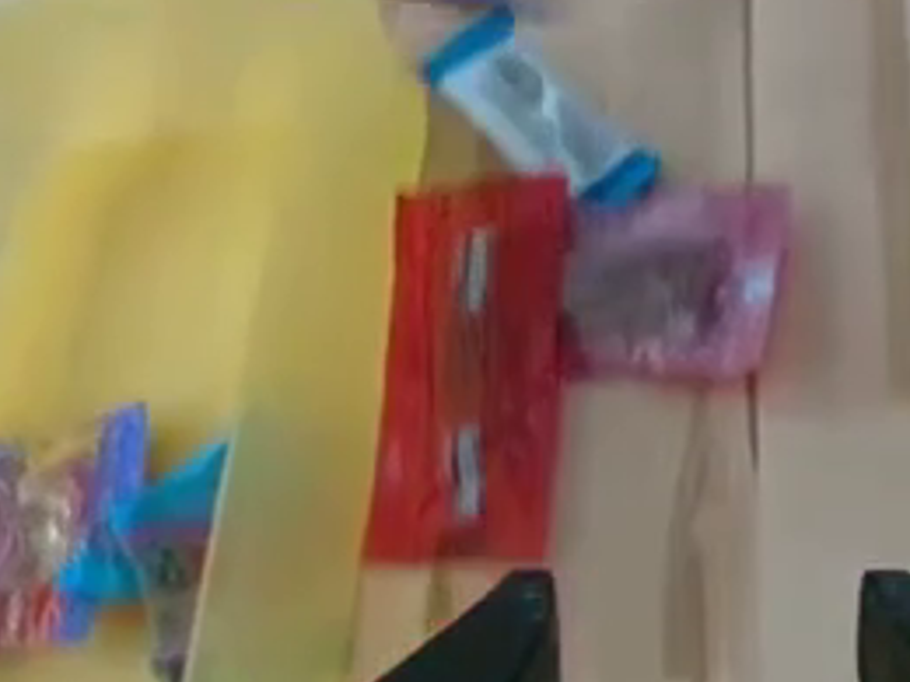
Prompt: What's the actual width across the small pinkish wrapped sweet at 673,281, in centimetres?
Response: About 5.7 centimetres across.

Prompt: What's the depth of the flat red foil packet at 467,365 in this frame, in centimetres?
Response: It's about 30.3 centimetres away.

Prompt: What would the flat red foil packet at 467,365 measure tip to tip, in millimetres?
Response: It measures roughly 108 millimetres.

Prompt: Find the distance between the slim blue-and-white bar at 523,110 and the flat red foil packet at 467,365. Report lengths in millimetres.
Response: Best guess: 82 millimetres.

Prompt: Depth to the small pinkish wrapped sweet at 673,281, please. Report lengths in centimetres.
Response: About 29.5 centimetres.

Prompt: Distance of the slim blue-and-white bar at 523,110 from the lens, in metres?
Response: 0.332 metres.

